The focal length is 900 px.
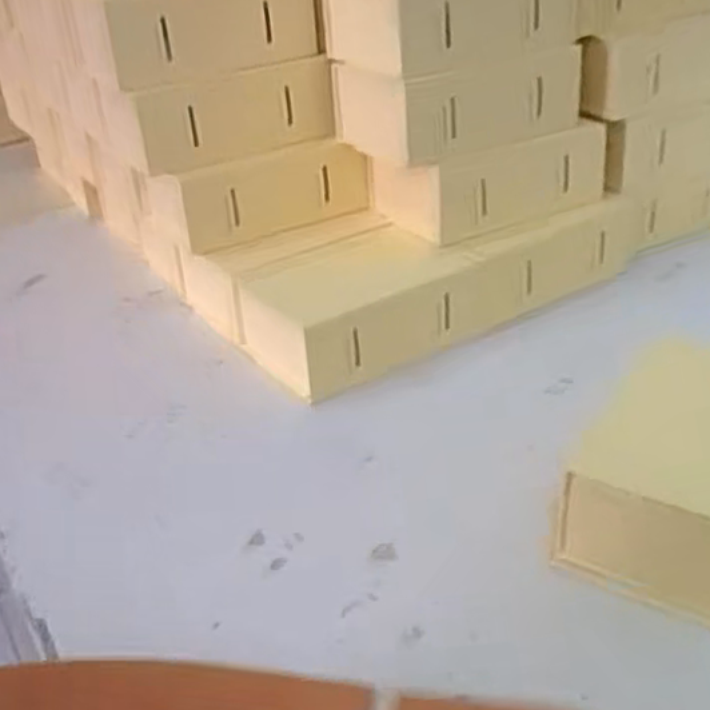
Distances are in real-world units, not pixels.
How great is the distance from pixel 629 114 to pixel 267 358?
0.351 m

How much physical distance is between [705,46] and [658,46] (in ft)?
0.168

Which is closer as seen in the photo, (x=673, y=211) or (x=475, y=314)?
(x=475, y=314)

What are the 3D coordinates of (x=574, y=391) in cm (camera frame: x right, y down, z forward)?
(15.3, 2.6, 62.8)

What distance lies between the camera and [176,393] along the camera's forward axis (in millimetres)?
646

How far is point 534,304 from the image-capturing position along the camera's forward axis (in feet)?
2.321

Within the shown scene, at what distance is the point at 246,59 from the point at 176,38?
2.14 inches

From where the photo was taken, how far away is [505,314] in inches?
27.27

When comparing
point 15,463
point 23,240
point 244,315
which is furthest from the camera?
point 23,240

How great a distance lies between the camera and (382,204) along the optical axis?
71.6 cm

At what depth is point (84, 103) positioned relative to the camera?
76.3 centimetres

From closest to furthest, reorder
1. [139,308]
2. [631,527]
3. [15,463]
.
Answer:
1. [631,527]
2. [15,463]
3. [139,308]

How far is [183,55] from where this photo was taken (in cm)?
66.9

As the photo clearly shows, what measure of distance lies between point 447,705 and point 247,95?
1.730ft

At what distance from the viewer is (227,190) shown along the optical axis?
27.38 inches

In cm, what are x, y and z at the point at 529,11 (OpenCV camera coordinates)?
(12.8, -25.1, 67.0)

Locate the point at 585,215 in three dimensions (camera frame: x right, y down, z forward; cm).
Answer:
(18.4, -11.1, 72.6)

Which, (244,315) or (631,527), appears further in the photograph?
(244,315)

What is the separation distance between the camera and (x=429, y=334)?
66.2 centimetres

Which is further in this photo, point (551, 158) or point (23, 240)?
point (23, 240)

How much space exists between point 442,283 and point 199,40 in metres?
0.252

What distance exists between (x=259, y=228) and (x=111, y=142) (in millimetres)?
139

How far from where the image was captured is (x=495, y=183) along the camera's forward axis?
0.686 meters
